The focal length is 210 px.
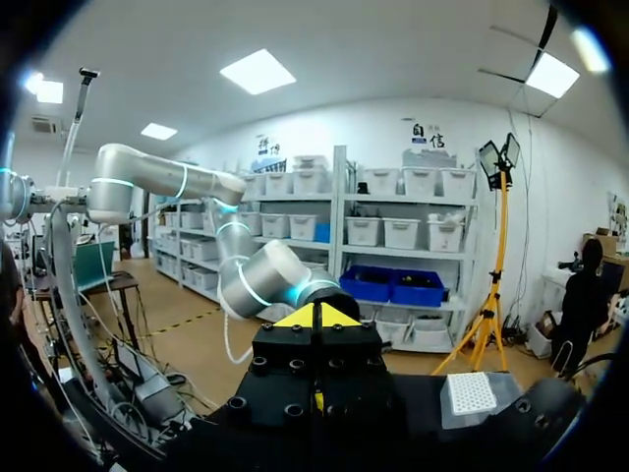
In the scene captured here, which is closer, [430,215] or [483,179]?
[430,215]

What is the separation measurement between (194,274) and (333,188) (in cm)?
233.5

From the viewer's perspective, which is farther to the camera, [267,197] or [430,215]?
[267,197]

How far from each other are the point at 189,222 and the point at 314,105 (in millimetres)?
2358

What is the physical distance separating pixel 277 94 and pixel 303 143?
0.720 metres

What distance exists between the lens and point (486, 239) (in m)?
1.578

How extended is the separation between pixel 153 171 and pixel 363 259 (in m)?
2.043

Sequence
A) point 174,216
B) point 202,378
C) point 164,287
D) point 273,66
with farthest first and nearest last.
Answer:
point 174,216 > point 164,287 > point 273,66 > point 202,378

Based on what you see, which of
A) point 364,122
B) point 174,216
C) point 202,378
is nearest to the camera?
point 202,378

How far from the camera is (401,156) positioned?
1949 mm

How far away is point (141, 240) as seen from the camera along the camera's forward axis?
13.157ft

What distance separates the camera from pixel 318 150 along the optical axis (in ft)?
7.611

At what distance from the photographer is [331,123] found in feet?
7.410

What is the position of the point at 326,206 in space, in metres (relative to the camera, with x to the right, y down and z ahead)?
(0.087, -0.245, 2.220)

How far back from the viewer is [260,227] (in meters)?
2.059

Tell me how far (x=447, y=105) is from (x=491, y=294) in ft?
6.495

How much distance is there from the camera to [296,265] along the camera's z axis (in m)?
0.382

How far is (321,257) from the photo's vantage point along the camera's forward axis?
216.8 cm

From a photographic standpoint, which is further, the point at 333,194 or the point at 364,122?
the point at 364,122

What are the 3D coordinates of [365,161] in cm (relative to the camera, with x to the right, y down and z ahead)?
(49.7, -72.8, 210.3)

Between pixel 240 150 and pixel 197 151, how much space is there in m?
1.341

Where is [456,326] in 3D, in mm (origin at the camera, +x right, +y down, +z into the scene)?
(1345, 948, 1531)

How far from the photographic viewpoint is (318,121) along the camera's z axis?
7.633 feet
